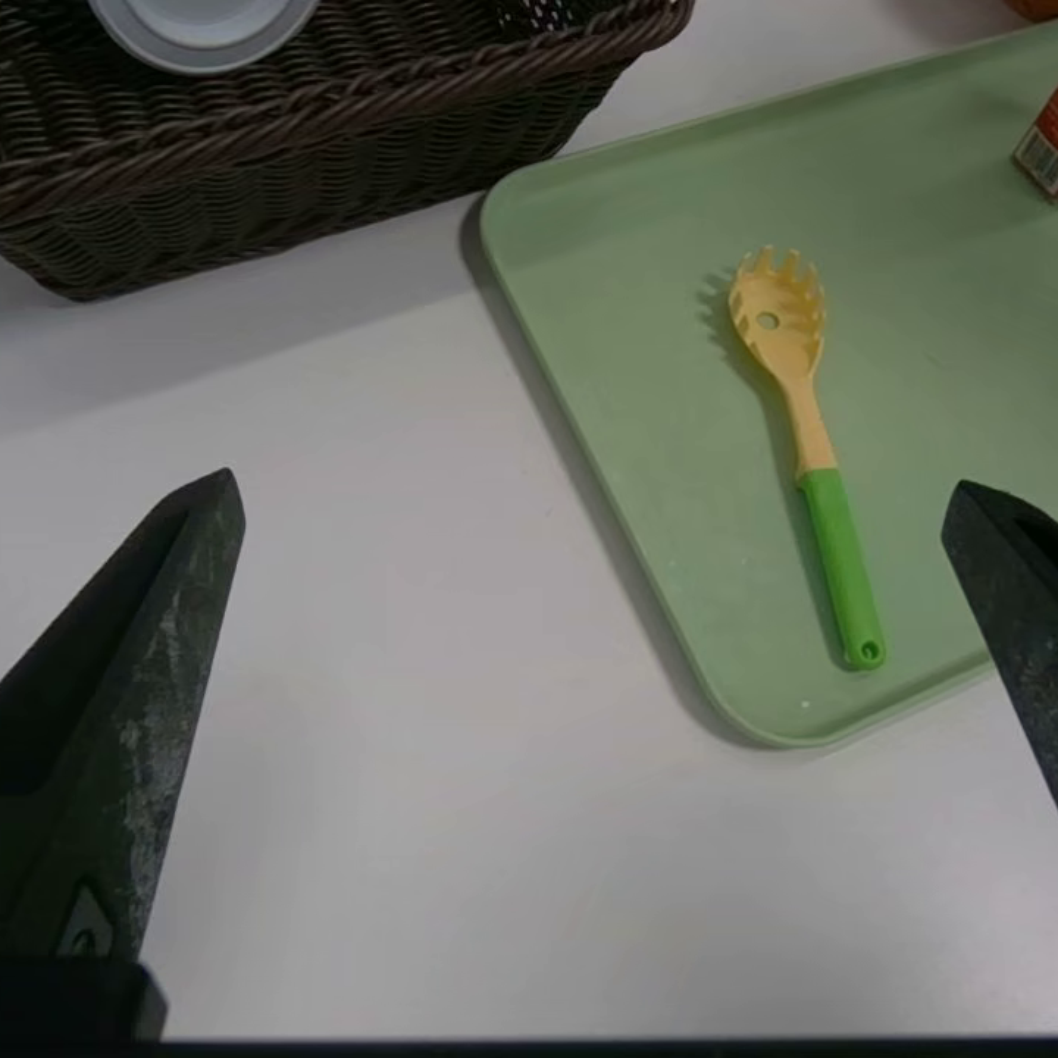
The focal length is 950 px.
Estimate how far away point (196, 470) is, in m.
0.360
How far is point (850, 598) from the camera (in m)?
0.341
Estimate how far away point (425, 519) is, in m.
0.357
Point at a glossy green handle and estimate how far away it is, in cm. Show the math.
Location: (848, 582)
Opposite edges: (818, 470), (870, 669)
Size in pixels = sqrt((870 - 818)^2 + (669 - 470)^2) = 206 px
Physical size: about 7.6 cm
Distance = focal length * physical size / size in pixels = 950 * 7.6 / 206 = 35.0 cm
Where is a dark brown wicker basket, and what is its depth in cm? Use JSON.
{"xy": [130, 174], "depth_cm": 29.0}
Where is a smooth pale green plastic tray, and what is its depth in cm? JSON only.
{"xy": [1011, 379], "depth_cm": 39.7}
